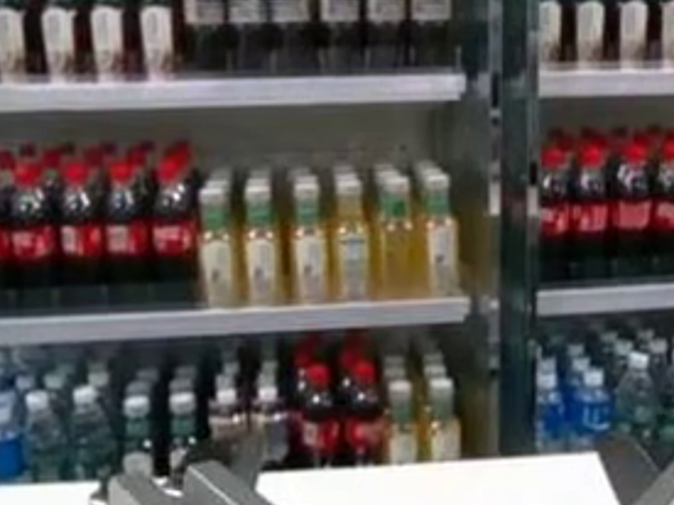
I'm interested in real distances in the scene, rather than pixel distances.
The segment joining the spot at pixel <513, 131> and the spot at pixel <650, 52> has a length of 0.3 m.
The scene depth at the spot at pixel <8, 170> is 1.3 m.
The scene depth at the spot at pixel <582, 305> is 1.3 m.
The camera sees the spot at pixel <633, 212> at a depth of 1.3 m.
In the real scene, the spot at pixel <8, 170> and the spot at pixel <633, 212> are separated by 1.0 m, point to point.
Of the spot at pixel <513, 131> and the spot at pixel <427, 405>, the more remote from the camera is the spot at pixel <427, 405>.
